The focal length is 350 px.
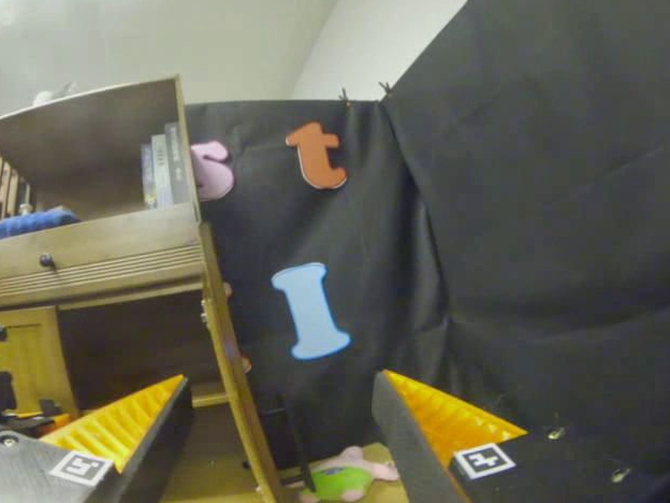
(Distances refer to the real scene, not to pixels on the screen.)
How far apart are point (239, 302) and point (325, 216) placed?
399 millimetres

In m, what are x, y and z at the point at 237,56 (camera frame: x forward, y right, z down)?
(1.917, -0.610, -1.508)

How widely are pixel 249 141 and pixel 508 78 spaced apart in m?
0.841

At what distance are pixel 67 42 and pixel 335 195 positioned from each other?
1.966 m

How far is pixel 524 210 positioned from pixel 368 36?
127.6 cm

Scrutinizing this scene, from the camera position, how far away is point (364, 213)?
1.092 metres

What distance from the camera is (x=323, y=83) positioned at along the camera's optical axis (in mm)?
1856

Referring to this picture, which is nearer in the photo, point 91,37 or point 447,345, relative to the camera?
point 447,345

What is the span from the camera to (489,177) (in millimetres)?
933

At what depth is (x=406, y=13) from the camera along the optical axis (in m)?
1.149

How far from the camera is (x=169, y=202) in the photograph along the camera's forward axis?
0.613 m

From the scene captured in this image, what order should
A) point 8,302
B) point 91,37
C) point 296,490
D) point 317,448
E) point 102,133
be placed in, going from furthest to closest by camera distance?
point 91,37 > point 317,448 > point 102,133 > point 296,490 > point 8,302

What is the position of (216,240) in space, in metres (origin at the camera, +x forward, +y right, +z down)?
(0.895, -0.323, -0.034)

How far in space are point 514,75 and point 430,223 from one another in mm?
623

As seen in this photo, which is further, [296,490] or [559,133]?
[559,133]

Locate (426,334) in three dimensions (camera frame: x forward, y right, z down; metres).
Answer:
(1.049, 0.300, 0.301)

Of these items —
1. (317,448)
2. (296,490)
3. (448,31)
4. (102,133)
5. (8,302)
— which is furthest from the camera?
(448,31)

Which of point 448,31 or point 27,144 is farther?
point 448,31

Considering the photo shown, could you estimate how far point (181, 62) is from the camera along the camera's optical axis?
1.791m

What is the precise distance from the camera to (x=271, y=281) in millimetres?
920

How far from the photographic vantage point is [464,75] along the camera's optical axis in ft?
3.017

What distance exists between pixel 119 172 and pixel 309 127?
2.171 feet

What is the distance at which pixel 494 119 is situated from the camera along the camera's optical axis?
870 millimetres
